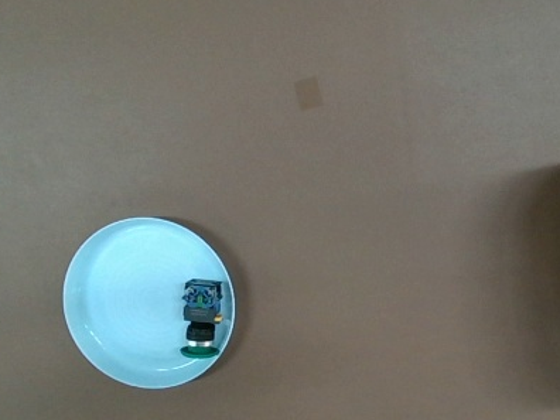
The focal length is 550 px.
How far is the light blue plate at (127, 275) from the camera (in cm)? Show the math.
Physical size ≈ 18.4 cm
Edges: (149, 218), (149, 388)
Size in the image = 388 - 218 = 170 px
Distance from the camera = focal length * physical size / size in the image = 550 * 18.4 / 170 = 59.5 cm
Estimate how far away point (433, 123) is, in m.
0.552
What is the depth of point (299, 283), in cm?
58.3
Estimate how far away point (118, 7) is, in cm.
55.4
